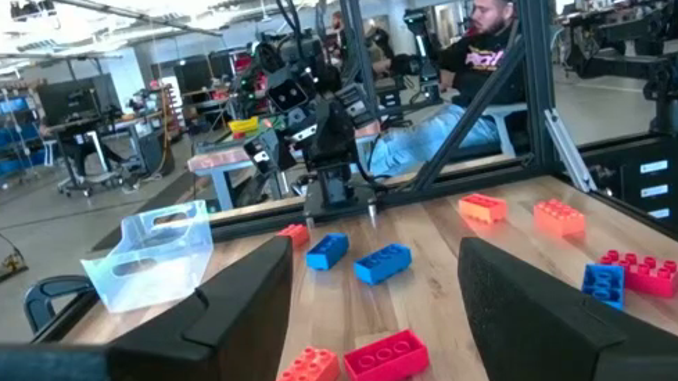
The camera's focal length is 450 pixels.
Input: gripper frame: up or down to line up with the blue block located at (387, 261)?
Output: It's down in the gripper's frame.
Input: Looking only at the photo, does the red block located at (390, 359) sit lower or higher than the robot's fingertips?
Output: In the photo, the red block located at (390, 359) appears lower than the robot's fingertips.
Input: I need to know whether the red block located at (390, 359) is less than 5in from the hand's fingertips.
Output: no
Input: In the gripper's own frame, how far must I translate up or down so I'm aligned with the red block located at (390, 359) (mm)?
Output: Go 204mm down.
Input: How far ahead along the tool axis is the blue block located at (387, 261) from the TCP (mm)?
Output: Close to 372mm.
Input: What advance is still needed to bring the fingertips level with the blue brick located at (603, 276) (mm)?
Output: About 260mm.
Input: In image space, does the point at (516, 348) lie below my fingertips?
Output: Yes.
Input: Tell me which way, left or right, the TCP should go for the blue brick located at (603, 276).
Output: From what I can see, right.
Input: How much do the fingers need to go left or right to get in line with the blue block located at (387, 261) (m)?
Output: 0.04m right.
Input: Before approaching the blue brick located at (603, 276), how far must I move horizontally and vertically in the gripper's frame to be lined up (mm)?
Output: You'd move 229mm right and 167mm down.
